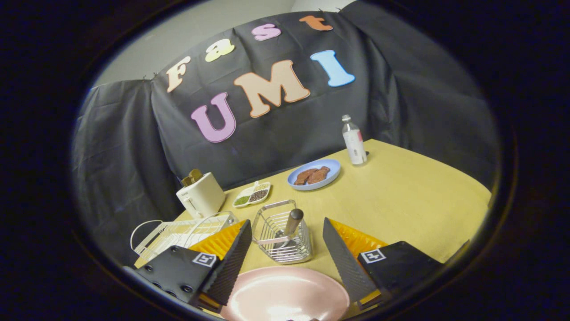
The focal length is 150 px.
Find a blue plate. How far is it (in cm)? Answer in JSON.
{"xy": [331, 163], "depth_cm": 54.7}
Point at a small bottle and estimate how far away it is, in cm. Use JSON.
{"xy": [351, 132], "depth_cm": 43.3}
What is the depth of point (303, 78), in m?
0.676
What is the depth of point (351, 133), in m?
0.432
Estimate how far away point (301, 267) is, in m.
0.188
